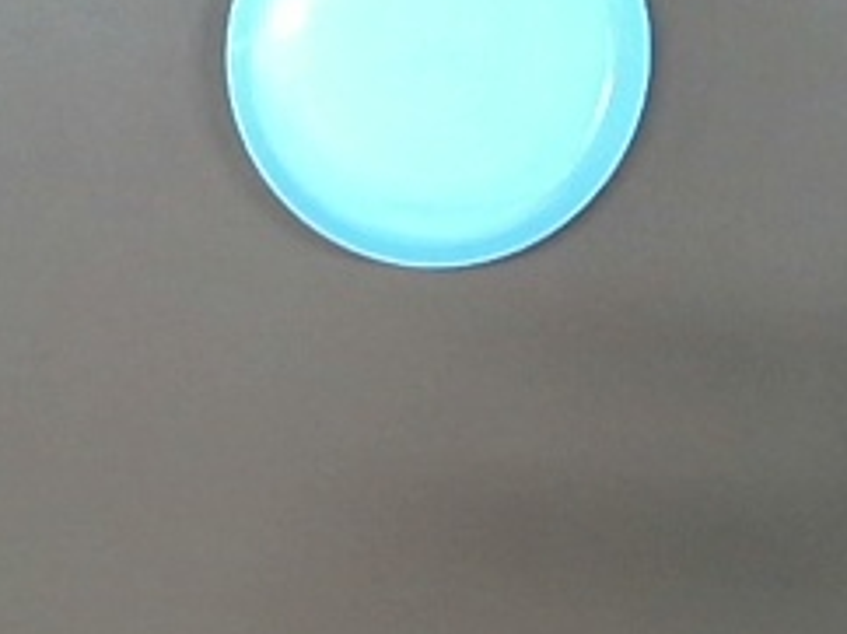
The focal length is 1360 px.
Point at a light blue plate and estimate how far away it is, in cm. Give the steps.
Pixel: (435, 12)
Edges: (229, 54), (649, 54)
Size in the image = 649 - 229 = 420 px
Real size ≈ 18.5 cm
Distance = focal length * real size / size in the image = 1360 * 18.5 / 420 = 59.9 cm
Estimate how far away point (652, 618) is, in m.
0.649
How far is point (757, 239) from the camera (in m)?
0.621
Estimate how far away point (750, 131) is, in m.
0.613
